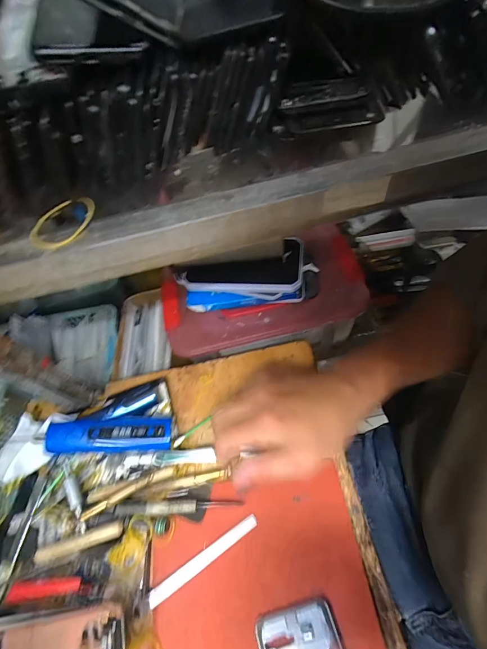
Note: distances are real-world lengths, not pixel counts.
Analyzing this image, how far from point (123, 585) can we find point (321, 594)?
190mm

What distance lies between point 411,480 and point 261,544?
0.25 meters

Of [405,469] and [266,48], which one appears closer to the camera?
[266,48]

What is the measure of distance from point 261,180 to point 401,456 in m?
0.42

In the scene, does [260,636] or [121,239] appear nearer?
[121,239]

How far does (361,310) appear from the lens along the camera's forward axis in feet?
1.51

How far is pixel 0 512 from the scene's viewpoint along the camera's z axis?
348 mm

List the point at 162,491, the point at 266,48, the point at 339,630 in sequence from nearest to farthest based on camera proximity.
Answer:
the point at 266,48, the point at 339,630, the point at 162,491

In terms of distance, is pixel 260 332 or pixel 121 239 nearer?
pixel 121 239

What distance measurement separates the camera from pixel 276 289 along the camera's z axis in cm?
44.0

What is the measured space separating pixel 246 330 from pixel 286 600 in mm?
305

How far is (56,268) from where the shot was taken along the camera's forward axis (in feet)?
0.79

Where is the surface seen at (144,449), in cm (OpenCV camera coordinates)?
(-10.9, 13.8, 34.9)

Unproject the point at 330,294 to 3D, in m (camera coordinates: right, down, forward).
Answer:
(0.132, -0.046, 0.483)

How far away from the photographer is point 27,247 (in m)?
0.24

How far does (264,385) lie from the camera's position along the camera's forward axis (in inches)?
10.92

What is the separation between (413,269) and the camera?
1.916ft

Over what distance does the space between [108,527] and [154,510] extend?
45 mm

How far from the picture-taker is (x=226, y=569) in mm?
301

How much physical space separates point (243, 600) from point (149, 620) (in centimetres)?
8.9

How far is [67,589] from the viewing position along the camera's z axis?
0.981ft

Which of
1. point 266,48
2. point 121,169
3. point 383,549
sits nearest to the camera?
point 266,48

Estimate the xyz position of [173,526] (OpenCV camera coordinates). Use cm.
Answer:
(-7.1, 20.5, 32.2)
